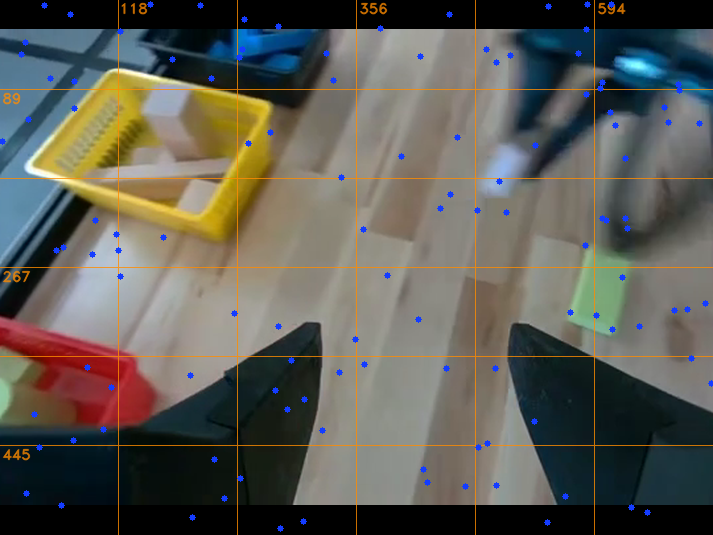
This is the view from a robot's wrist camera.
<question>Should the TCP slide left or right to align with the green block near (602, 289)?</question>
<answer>Right.</answer>
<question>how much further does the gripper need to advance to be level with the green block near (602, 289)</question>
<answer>18.1cm.</answer>
